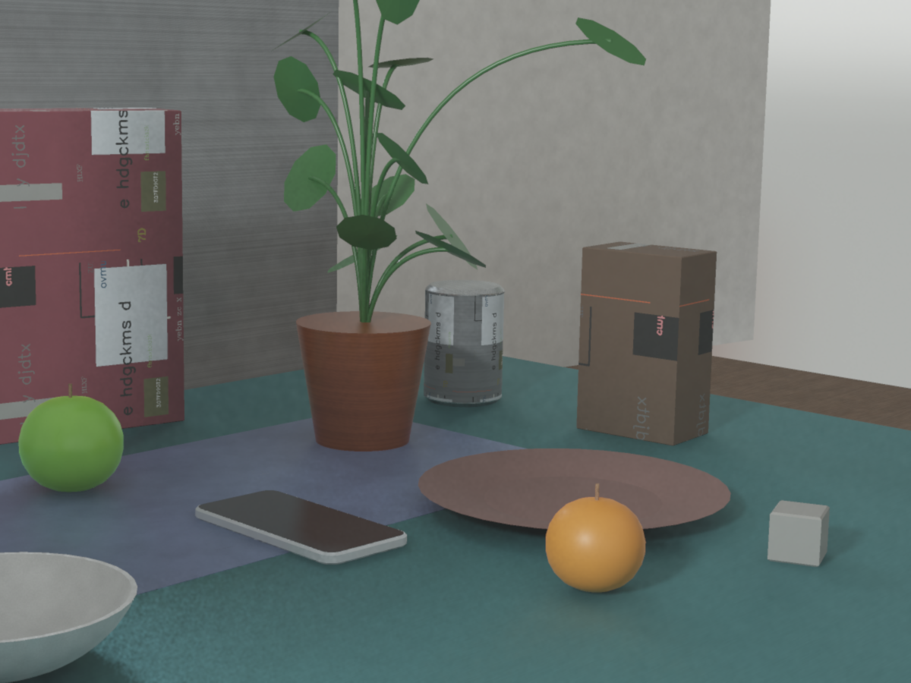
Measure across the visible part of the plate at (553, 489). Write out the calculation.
Real size ≈ 22.5 cm
Opposite edges: (420, 489), (728, 489)
Apparent size = 728 - 420 = 308 px
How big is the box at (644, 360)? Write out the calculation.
Real size ≈ 16.7 cm
Opposite edges: (640, 439), (650, 244)
Apparent size = √((650 - 640)² + (439 - 244)²) = 195 px
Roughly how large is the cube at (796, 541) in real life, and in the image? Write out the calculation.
Real size ≈ 4.1 cm
Opposite edges: (794, 564), (801, 503)
Apparent size = √((801 - 794)² + (564 - 503)²) = 61 px
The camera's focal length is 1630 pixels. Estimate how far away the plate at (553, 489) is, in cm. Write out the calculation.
Distance from the camera = focal length · real size / apparent size = 1630 · 22.5 / 308 = 119.1 cm
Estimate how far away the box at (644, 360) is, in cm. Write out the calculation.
Distance from the camera = focal length · real size / apparent size = 1630 · 16.7 / 195 = 139.6 cm
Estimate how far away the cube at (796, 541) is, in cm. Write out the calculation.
Distance from the camera = focal length · real size / apparent size = 1630 · 4.1 / 61 = 109.6 cm
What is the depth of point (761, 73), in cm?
647.9
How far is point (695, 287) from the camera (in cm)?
137.2
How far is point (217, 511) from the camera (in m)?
1.125
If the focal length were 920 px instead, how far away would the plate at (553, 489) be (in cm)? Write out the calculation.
Distance from the camera = focal length · real size / apparent size = 920 · 22.5 / 308 = 67.2 cm
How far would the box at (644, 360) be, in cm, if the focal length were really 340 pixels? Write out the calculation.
Distance from the camera = focal length · real size / apparent size = 340 · 16.7 / 195 = 29.1 cm
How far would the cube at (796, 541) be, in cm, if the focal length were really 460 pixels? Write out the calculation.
Distance from the camera = focal length · real size / apparent size = 460 · 4.1 / 61 = 30.9 cm
